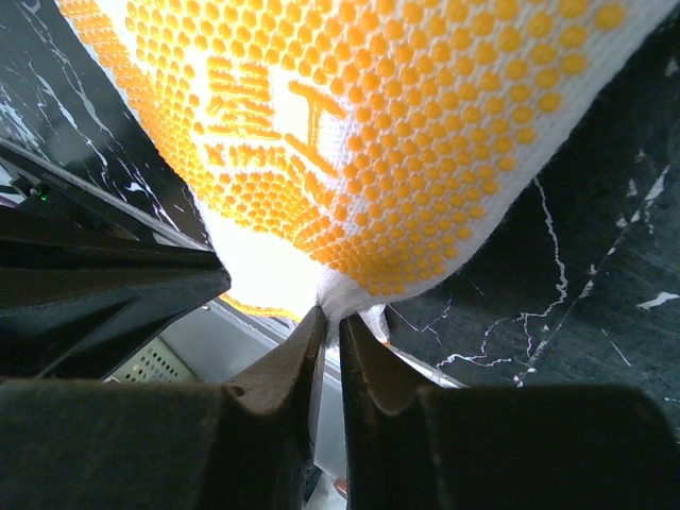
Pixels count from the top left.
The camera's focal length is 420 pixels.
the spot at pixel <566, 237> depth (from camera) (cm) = 9.2
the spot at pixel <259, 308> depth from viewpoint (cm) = 17.9
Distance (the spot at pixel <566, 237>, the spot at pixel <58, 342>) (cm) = 16.2
